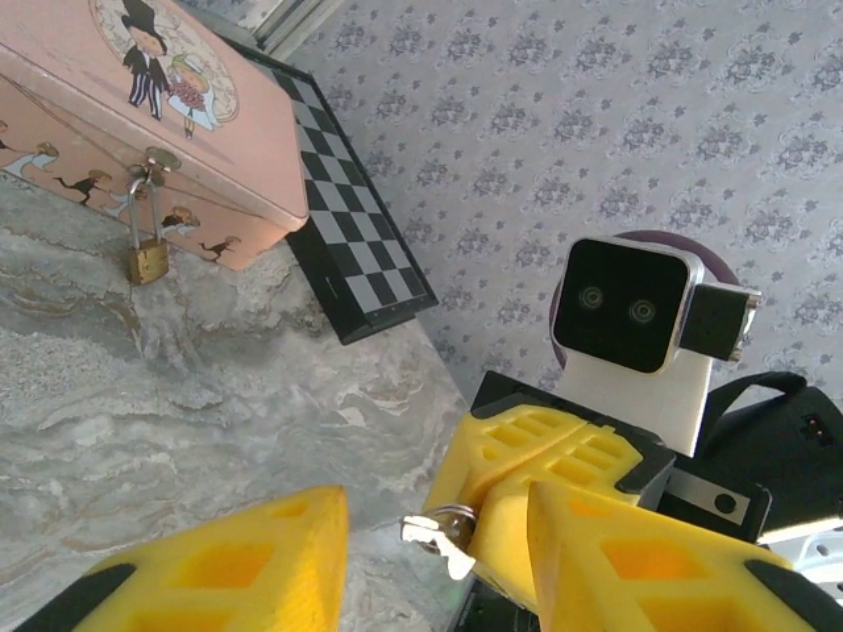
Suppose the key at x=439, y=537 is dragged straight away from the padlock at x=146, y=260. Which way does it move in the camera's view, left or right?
right
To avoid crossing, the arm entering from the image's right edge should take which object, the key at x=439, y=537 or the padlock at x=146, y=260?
the key
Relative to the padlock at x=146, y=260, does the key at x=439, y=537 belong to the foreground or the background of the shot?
the foreground
